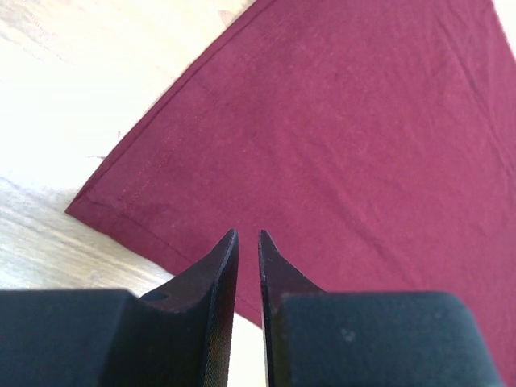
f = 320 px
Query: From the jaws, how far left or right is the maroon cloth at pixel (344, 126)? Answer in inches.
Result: right 3
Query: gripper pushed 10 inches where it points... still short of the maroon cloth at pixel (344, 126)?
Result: No
